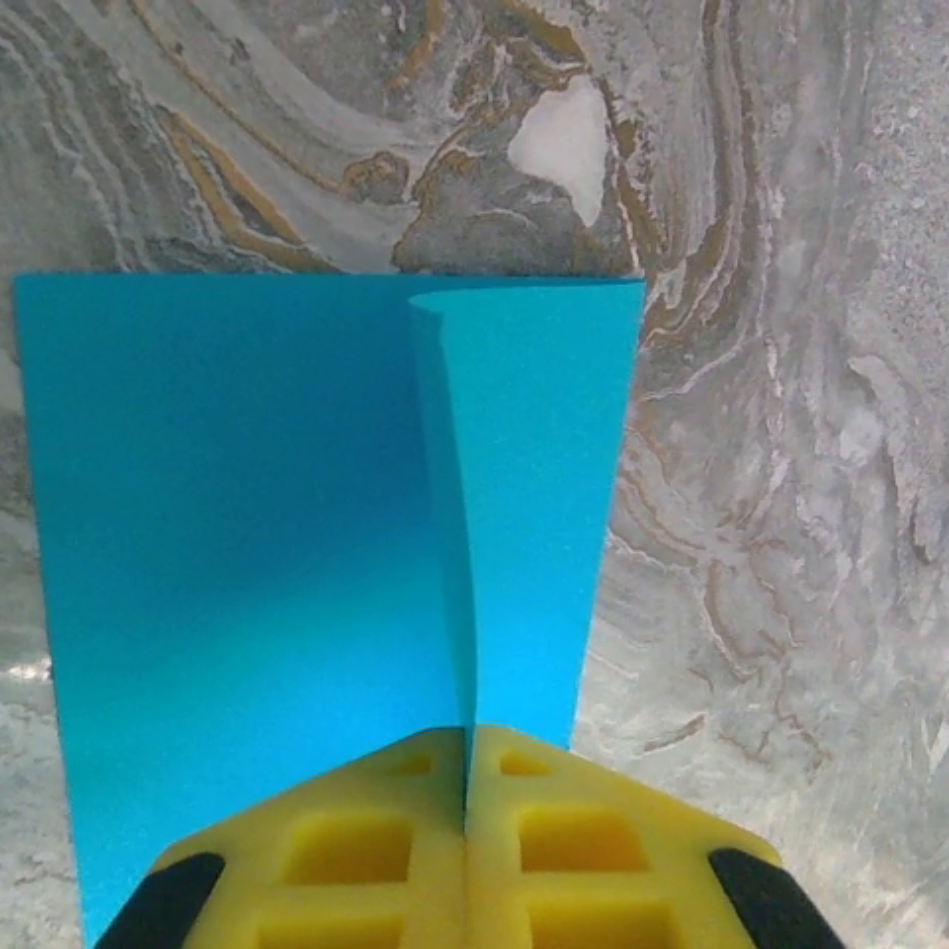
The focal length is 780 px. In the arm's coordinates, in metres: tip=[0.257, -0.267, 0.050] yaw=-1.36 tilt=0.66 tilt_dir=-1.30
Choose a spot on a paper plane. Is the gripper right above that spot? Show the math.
Paper plane: pixel (240, 534)
Spot straight below the gripper: (328, 644)
Gap right in the picture ≈ -0.011 m
Gap up in the picture ≈ 0.021 m
Picture right, in the arm's axes = (cos(yaw), sin(yaw)) = (cos(-1.36), sin(-1.36)) = (0.209, -0.978)
Picture up, in the arm's axes = (-sin(yaw), cos(yaw)) = (0.978, 0.209)
Move = gap right × picture right + gap up × picture up = -0.011 × (0.209, -0.978) + 0.021 × (0.978, 0.209) = (0.018, 0.015) m
New position = tip + move = (0.257, -0.267) + (0.018, 0.015) = (0.275, -0.252) m
Length of the move = √(0.018² + 0.015²) = 0.023 m
Lined up (within 0.02 m)? 0.023 ≥ 0.02, so no
